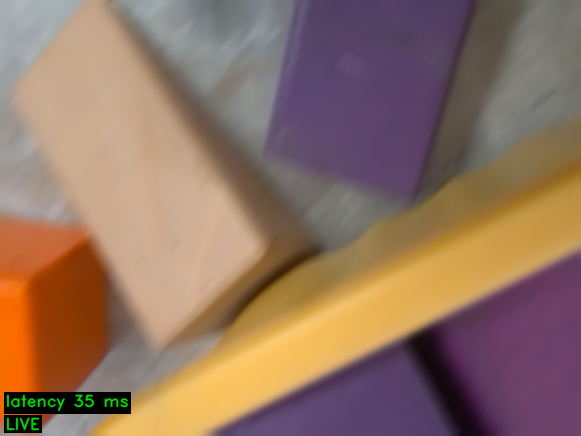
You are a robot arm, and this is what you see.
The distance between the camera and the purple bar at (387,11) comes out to 9.0 cm.
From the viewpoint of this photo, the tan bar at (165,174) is 10.2 cm away.
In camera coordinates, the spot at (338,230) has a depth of 11.6 cm.
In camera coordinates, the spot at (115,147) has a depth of 10.6 cm.
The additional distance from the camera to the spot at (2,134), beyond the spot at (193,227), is 2.3 cm.
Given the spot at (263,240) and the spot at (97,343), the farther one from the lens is the spot at (97,343).
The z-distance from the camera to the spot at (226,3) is 10.9 cm.
